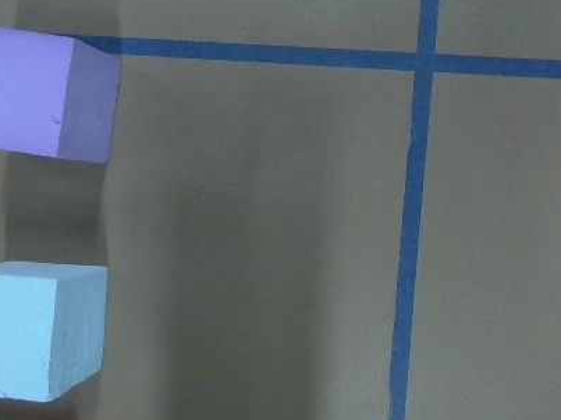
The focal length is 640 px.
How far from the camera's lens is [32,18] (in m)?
0.39

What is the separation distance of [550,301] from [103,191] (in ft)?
0.85

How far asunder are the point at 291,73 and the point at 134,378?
19.9 cm

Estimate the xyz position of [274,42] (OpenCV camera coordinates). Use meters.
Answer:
(-0.003, -0.096, 0.364)

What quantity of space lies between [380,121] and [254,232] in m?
0.10

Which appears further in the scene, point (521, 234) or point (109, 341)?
point (109, 341)

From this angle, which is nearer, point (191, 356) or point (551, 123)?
point (551, 123)

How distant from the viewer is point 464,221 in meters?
0.35

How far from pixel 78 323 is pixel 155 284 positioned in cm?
4.8

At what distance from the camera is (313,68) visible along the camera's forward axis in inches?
14.21

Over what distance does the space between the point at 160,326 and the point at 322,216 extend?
0.371ft

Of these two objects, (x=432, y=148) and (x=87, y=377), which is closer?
(x=432, y=148)

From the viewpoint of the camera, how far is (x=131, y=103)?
1.235ft

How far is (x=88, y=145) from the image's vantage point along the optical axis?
352 mm

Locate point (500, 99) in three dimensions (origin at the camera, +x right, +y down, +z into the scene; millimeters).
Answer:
(121, -61, 346)

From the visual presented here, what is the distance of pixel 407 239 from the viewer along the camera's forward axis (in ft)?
1.16

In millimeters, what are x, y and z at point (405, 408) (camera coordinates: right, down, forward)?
(69, 110, 356)

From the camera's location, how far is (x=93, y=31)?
37.9cm

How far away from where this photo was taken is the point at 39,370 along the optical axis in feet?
1.05

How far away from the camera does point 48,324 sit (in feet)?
1.05

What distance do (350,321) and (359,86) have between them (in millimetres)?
132
